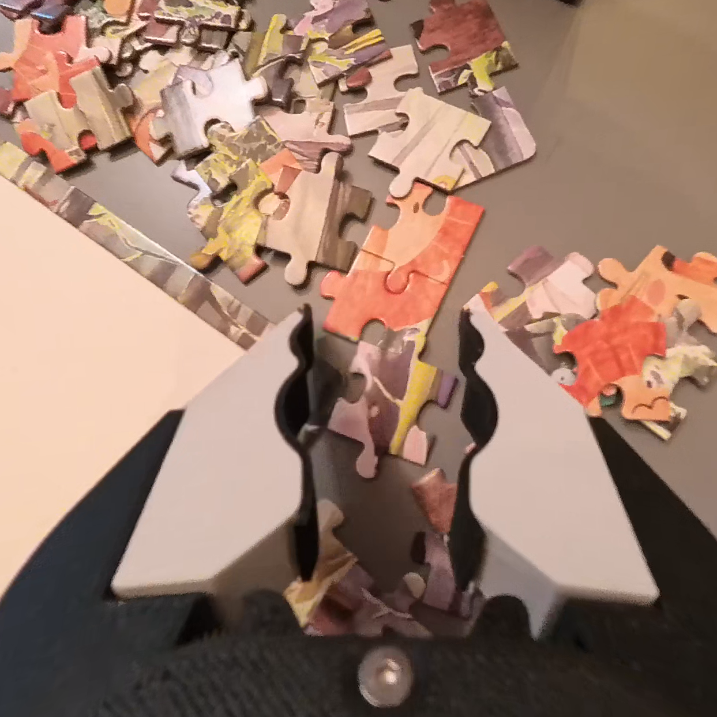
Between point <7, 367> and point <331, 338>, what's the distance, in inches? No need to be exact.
~5 in

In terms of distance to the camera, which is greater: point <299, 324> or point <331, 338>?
point <331, 338>

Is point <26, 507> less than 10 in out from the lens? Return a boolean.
true

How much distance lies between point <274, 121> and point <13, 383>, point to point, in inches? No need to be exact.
~5 in

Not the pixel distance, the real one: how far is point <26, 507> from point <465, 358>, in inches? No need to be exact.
~6 in

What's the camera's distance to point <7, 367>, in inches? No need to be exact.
~7 in

